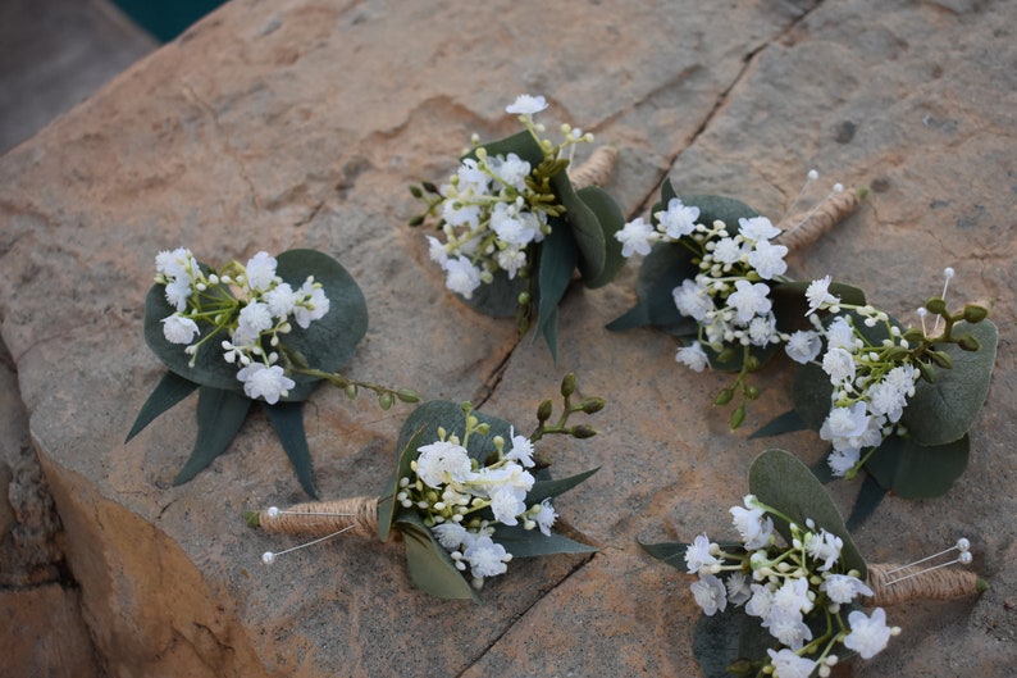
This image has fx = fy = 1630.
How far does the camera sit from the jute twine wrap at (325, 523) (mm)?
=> About 533 millimetres
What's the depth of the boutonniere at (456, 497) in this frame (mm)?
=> About 512 millimetres
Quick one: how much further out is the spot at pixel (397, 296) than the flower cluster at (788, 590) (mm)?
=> About 119 millimetres
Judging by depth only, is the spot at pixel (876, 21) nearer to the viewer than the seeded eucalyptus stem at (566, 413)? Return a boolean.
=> False
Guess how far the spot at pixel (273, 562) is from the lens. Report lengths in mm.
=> About 540 millimetres
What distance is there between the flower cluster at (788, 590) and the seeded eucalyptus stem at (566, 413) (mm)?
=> About 94 millimetres
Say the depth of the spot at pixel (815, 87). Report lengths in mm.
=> About 649 millimetres
